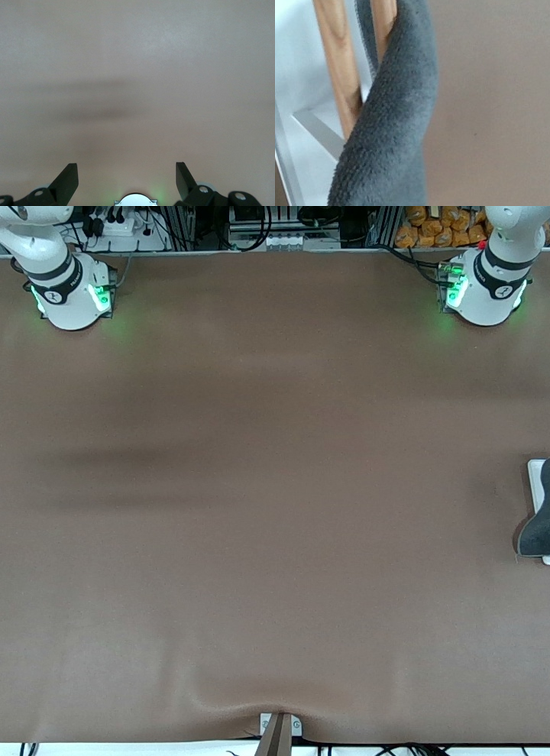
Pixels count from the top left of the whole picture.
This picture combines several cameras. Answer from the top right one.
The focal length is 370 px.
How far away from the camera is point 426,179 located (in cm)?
40.2

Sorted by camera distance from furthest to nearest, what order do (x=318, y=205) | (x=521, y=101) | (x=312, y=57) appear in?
(x=521, y=101)
(x=318, y=205)
(x=312, y=57)

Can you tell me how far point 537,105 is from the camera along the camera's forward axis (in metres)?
0.46

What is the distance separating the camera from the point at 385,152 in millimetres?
150

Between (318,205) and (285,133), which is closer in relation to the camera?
(285,133)

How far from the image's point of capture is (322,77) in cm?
30.9

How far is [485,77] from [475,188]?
0.436 feet

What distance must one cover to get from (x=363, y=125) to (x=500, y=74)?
11.36 inches

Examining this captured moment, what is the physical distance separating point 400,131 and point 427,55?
46 mm

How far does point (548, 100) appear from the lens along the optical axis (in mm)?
469

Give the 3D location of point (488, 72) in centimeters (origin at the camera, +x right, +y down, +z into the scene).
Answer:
(7.9, -3.2, 40.8)

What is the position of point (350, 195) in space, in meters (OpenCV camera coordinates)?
(-0.024, 0.035, 0.137)

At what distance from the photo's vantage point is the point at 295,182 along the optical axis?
1.052 ft

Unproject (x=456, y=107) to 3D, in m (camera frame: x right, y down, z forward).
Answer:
(0.045, 0.005, 0.397)

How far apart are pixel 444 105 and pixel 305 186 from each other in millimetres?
161

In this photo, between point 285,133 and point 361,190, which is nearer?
point 361,190

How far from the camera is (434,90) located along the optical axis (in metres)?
0.18

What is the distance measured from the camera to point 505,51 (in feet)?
1.35

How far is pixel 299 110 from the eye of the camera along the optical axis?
306 millimetres

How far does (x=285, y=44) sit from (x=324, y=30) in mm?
121

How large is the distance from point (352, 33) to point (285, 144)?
0.11m

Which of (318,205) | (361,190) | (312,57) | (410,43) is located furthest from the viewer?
(318,205)
